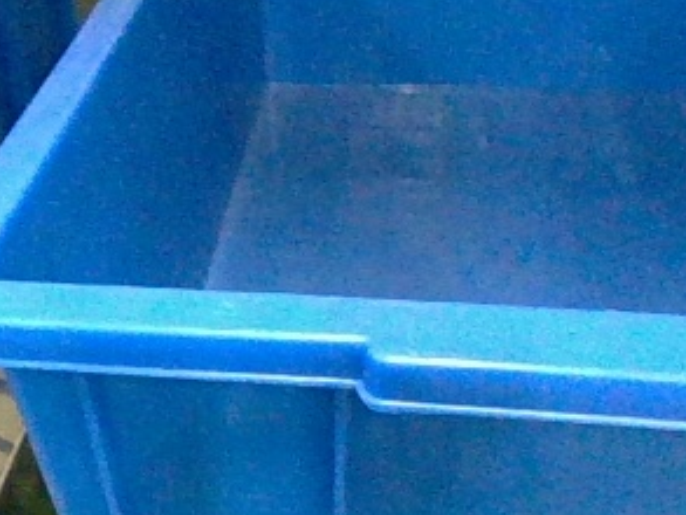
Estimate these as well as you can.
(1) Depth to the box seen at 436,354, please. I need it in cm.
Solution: 20.2
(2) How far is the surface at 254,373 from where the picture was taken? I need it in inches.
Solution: 8.4
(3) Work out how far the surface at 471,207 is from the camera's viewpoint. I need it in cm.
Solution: 56.9
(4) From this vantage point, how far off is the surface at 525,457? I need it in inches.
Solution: 9.2
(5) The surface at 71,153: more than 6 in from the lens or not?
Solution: yes
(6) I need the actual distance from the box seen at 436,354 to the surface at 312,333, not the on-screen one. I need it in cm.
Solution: 2.8
